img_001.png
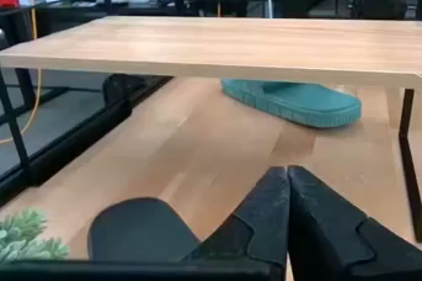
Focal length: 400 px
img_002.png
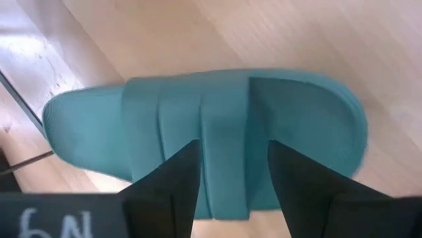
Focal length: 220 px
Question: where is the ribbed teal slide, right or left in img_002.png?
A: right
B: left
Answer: B

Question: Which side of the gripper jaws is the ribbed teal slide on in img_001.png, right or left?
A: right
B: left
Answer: A

